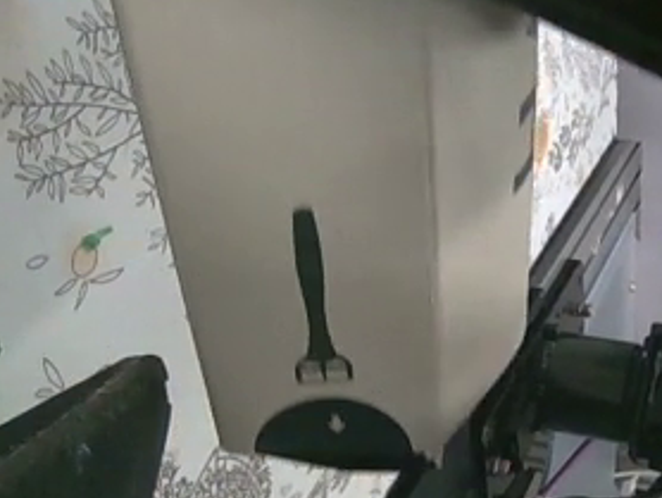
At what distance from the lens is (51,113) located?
0.710 ft

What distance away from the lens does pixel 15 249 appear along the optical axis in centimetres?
21.1

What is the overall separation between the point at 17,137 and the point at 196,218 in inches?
4.27

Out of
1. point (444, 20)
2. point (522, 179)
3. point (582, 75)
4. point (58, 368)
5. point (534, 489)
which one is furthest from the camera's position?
point (582, 75)

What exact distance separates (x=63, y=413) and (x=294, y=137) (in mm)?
45

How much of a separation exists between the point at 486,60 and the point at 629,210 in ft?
2.357

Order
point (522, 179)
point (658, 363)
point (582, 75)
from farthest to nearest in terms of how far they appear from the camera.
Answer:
1. point (582, 75)
2. point (658, 363)
3. point (522, 179)

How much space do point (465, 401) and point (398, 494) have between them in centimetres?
29.7

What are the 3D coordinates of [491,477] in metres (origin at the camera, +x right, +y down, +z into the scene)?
(0.090, 0.127, 0.510)

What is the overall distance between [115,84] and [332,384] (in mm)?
131

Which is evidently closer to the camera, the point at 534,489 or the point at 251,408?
the point at 251,408

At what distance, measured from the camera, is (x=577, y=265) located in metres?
0.632

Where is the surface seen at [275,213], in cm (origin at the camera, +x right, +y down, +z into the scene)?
(-0.6, -0.4, 11.2)

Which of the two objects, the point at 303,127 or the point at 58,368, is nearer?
the point at 303,127

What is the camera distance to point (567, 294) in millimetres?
618

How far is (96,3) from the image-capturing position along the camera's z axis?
22.5 cm

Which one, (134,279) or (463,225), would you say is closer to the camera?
(463,225)

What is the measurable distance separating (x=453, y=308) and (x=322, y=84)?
1.38 inches

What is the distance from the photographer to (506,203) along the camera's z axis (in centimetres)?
12.2

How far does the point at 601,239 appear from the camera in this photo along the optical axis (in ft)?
2.306

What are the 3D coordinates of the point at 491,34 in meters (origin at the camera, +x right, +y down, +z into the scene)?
(0.018, -0.024, 0.105)

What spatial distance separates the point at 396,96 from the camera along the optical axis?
0.102m

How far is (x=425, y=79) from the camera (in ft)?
0.329
